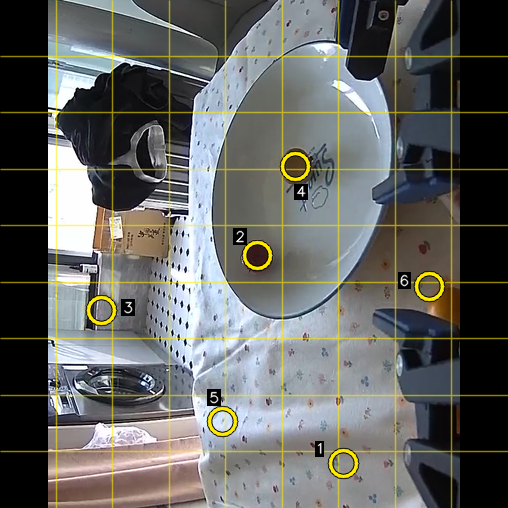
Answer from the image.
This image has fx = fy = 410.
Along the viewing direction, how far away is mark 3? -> 2656 mm
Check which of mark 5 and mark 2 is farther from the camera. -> Mark 5
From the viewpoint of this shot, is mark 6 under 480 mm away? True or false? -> True
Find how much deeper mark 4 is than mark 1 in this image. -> 44 mm
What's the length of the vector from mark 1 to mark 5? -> 167 mm
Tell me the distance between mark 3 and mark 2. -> 2583 mm
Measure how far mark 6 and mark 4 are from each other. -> 139 mm
